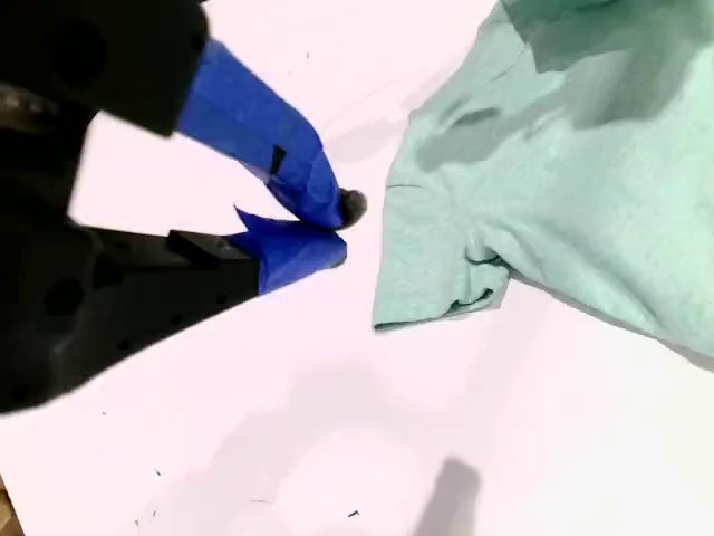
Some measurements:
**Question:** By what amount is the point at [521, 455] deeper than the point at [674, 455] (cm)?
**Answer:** 2.2

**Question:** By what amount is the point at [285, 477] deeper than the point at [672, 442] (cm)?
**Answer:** 6.9

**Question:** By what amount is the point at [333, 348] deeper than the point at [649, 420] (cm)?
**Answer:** 8.1

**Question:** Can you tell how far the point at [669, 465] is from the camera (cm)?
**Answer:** 13.5

